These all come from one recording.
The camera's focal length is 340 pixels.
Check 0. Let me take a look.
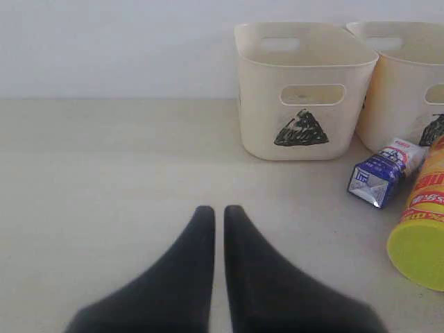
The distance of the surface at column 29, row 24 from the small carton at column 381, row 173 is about 0.619 m.
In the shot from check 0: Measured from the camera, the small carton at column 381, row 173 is 0.392 m away.
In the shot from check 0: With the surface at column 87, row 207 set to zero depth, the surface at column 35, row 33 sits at 0.211 m.
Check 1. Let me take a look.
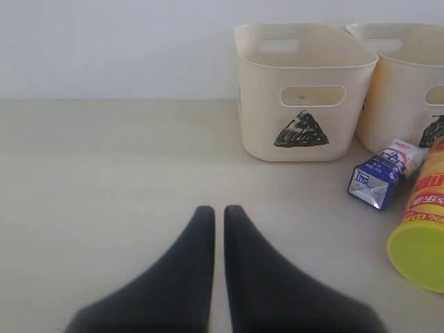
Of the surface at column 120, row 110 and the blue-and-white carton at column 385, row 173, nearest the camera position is the blue-and-white carton at column 385, row 173.
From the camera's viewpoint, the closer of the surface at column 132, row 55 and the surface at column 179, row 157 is the surface at column 179, row 157.
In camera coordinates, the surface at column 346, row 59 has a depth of 0.535 m.
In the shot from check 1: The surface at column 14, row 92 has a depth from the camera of 0.678 m.
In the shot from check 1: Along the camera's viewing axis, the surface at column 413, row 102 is 0.436 m out.
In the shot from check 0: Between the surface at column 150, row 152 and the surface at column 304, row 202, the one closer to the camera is the surface at column 304, row 202.
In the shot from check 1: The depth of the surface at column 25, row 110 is 0.641 m.
